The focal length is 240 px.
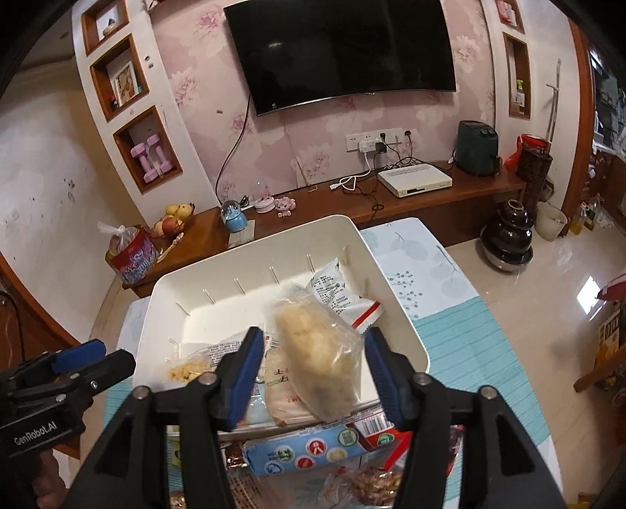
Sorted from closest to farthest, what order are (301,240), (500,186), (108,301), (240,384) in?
(240,384) < (301,240) < (500,186) < (108,301)

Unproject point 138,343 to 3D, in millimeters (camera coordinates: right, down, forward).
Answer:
(-342, 143, 358)

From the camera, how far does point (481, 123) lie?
92.7 cm

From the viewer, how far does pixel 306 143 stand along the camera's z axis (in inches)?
43.29

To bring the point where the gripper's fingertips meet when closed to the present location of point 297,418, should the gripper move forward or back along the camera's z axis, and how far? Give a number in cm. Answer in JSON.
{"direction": "forward", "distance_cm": 2.2}

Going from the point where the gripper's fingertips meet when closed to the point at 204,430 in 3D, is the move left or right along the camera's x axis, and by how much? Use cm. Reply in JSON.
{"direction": "left", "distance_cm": 3.2}

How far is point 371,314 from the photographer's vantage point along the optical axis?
0.25 metres

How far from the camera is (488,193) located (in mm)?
967

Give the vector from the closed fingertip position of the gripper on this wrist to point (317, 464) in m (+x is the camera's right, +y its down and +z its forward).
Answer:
(0.002, 0.124, 0.021)

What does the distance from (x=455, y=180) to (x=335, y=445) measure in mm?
1315

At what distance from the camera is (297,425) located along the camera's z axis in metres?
0.16

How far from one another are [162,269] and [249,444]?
0.89 meters

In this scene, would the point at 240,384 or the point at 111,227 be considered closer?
the point at 240,384

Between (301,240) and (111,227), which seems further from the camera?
(111,227)

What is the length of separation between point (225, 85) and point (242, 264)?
101.5 cm

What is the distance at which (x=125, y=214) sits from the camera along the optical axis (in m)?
1.97

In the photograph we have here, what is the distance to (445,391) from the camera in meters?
0.07

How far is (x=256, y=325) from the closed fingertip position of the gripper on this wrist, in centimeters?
22.7

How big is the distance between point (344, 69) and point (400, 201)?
679mm

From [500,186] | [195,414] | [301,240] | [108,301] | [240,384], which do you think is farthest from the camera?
[108,301]

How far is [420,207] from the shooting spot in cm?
97.8

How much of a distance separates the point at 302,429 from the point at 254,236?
945mm

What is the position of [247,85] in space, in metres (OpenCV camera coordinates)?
(-0.310, -0.853, 0.837)

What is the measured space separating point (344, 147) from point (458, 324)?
1132 millimetres

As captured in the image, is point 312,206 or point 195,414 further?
point 312,206

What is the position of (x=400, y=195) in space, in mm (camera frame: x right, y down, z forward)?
(388, -335, 996)

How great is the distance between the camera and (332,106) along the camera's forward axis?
0.97 metres
